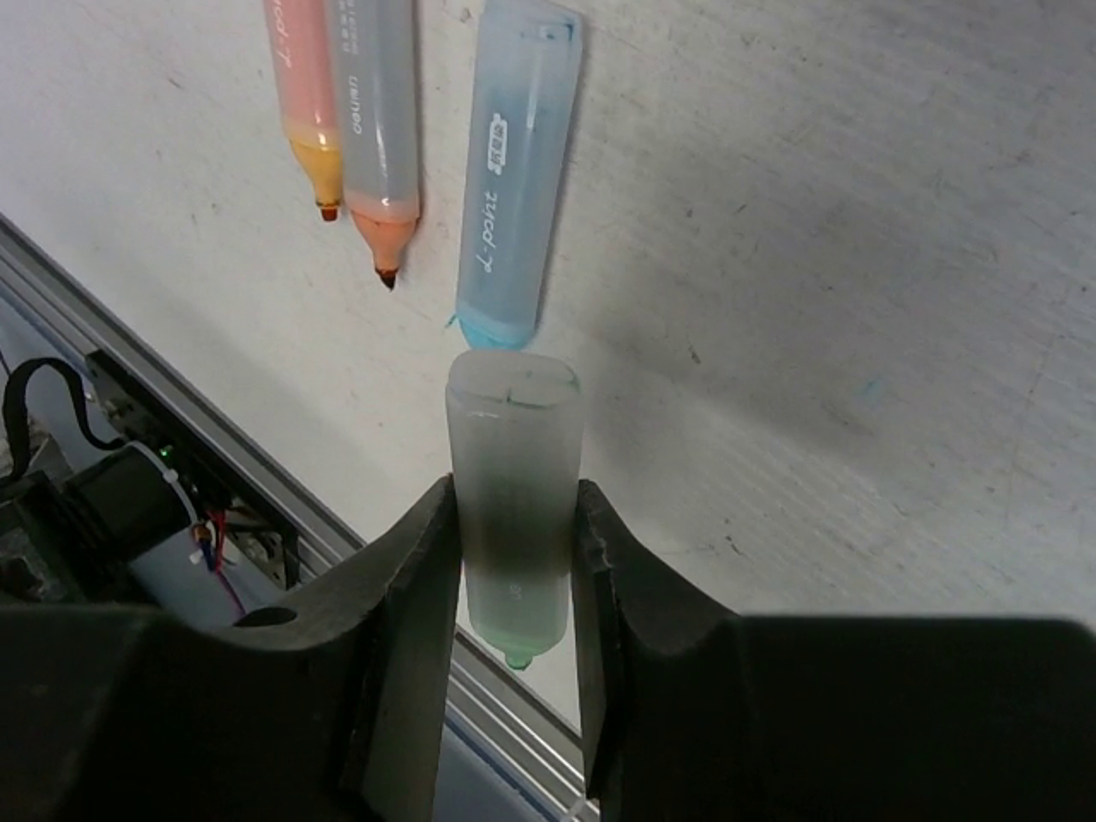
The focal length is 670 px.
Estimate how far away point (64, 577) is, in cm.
34.7
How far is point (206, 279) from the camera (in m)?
0.297
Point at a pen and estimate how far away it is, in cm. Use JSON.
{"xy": [370, 29], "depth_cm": 15.7}
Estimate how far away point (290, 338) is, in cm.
27.6
